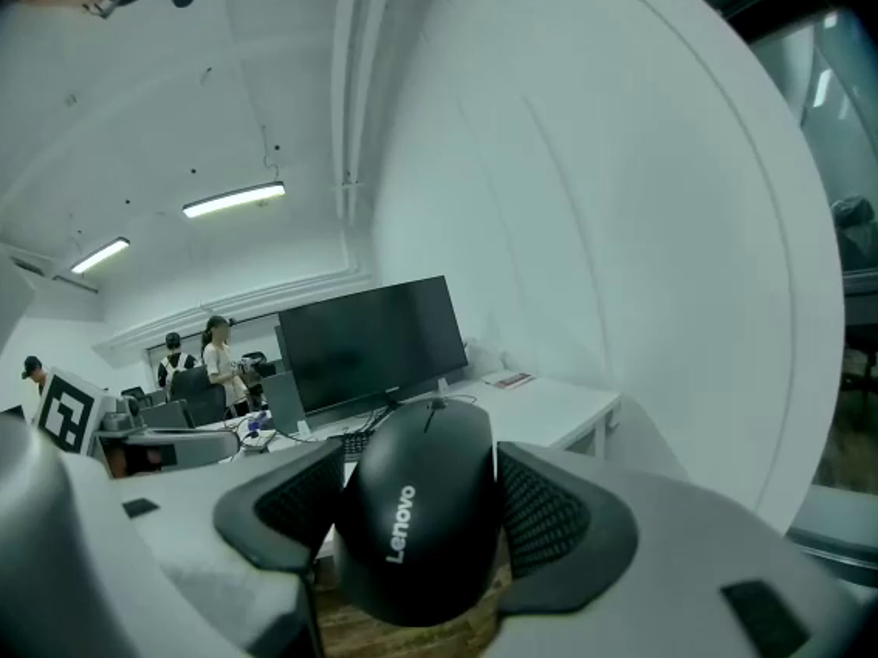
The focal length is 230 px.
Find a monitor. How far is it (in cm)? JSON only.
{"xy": [380, 341], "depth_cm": 77.1}
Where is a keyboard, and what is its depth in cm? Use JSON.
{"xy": [355, 442], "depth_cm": 61.9}
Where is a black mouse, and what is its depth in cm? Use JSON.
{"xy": [420, 516], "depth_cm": 7.1}
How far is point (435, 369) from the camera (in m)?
0.826
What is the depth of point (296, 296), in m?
2.881
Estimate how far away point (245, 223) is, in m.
2.529
